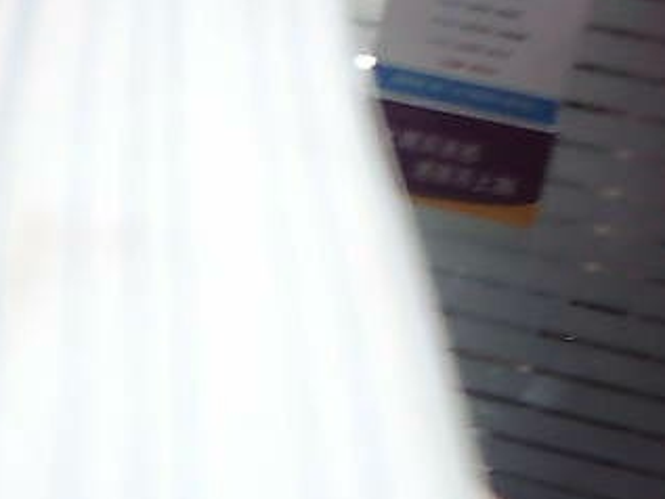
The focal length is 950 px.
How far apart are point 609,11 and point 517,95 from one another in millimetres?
168

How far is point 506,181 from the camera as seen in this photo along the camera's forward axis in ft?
4.637

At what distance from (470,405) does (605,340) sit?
21.8cm

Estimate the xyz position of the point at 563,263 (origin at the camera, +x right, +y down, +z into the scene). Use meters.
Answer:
(0.337, 0.022, 1.440)

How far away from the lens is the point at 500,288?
144.4 centimetres

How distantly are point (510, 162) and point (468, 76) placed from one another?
13.7 centimetres

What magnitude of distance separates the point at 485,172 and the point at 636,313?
1.010ft

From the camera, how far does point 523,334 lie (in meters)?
1.453

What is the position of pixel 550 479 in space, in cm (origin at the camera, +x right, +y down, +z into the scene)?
(33.3, 35.3, 147.4)

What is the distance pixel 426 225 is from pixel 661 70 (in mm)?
385

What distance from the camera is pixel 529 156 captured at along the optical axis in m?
1.410

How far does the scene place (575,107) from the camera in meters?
1.414

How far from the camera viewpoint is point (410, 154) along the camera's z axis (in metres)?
1.404

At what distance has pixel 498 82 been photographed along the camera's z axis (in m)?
1.394

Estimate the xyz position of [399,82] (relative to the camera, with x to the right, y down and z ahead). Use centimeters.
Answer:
(9.4, -23.7, 139.0)

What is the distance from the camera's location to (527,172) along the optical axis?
4.635 ft

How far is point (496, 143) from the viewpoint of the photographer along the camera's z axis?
1406mm
